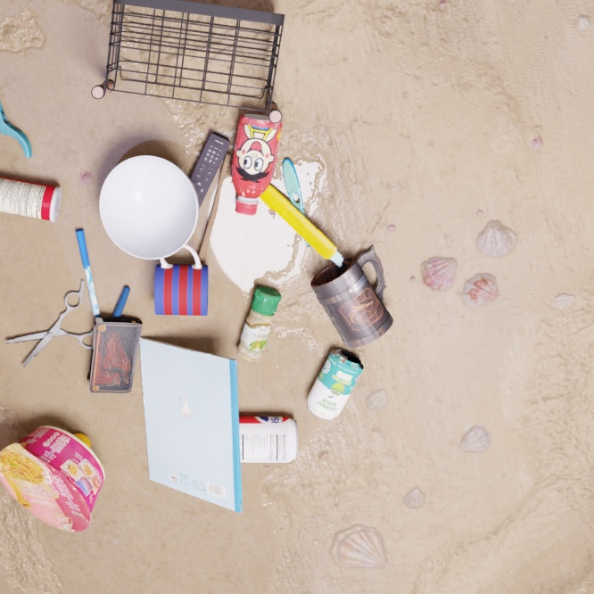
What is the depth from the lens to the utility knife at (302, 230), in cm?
117.5
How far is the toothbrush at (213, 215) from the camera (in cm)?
119.1
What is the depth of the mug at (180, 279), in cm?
119.4
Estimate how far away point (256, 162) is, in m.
1.11
